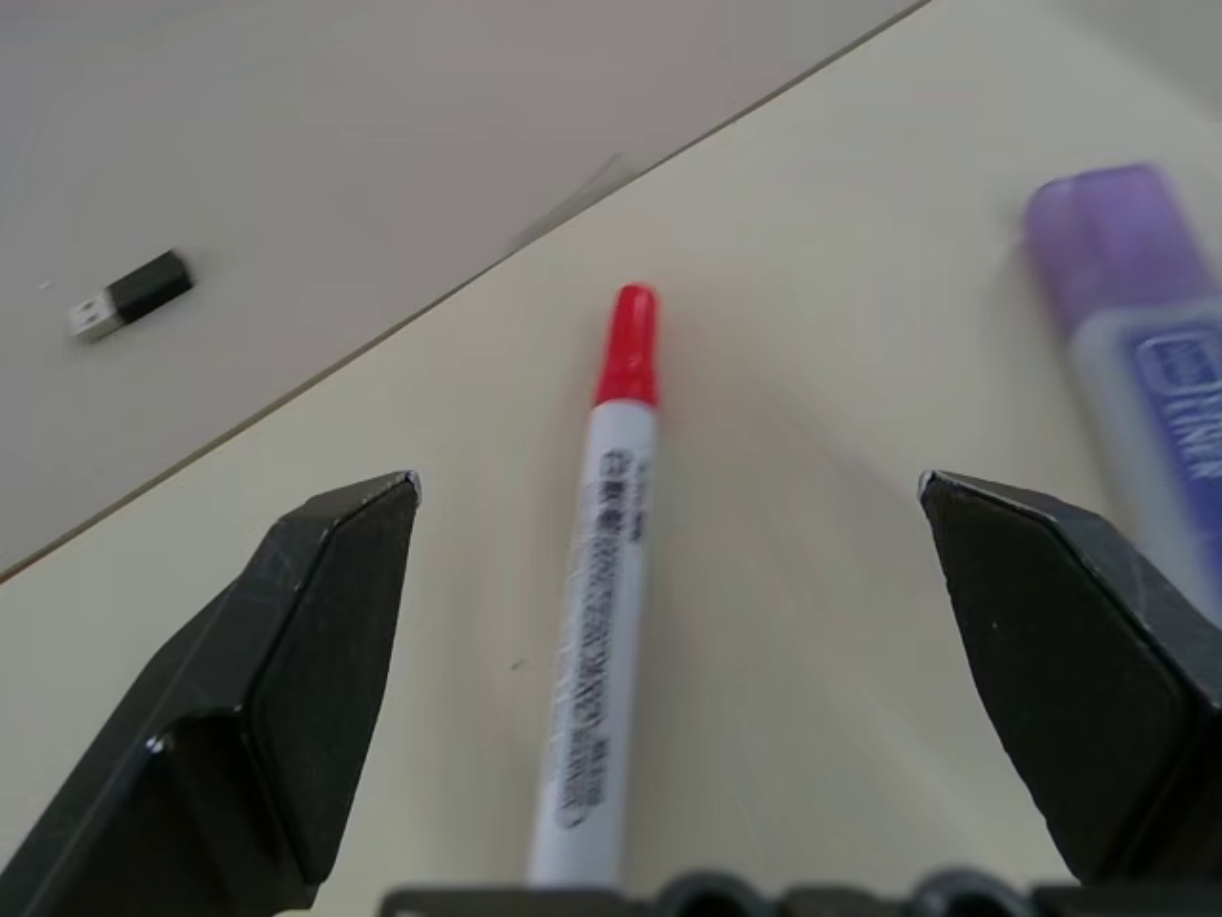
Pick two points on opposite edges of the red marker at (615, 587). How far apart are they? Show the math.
Real span ≈ 1.4 cm
Edges: (569, 582), (641, 590)
Span in the image = √((641 - 569)² + (590 - 582)²) = 72 px
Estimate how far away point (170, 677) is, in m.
0.061
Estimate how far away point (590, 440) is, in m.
0.160
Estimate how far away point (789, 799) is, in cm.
12.7
